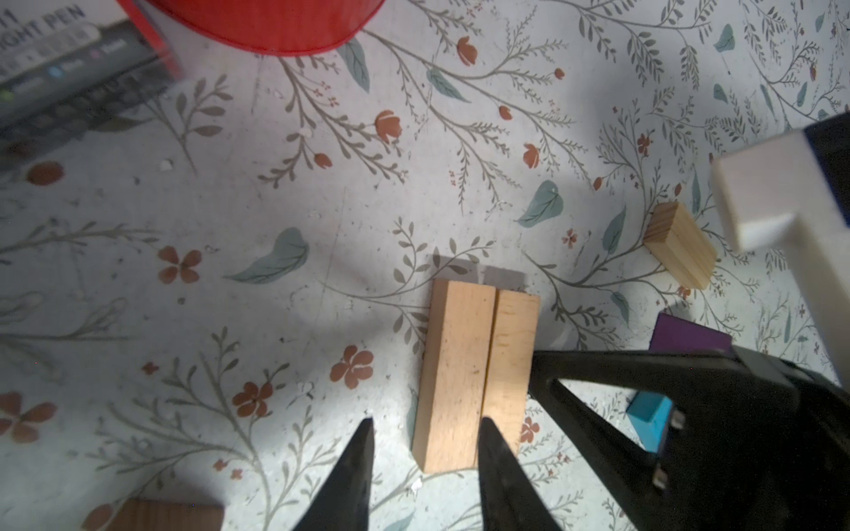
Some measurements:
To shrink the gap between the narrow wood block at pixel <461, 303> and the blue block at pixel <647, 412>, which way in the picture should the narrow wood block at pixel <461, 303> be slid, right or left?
right
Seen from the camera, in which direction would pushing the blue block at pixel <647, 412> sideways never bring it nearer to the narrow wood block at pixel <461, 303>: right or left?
right
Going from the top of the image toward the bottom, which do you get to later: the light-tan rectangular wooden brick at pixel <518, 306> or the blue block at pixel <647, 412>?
the blue block
